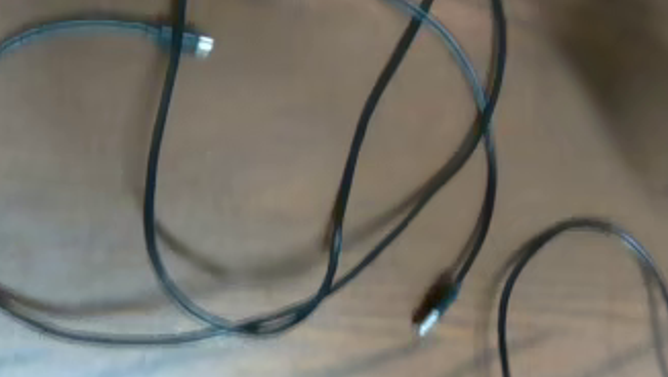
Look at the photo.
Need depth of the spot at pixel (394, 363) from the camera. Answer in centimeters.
Close to 37.8 cm.
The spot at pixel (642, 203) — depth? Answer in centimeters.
45.2 cm or so.
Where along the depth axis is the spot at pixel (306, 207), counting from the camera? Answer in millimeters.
Roughly 361 mm from the viewpoint.
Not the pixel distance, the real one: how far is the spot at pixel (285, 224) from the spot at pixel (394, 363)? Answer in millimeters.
My estimate is 104 mm.
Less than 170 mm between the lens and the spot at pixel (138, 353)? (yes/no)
no
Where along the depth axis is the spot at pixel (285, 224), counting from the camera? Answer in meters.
Looks like 0.356 m.
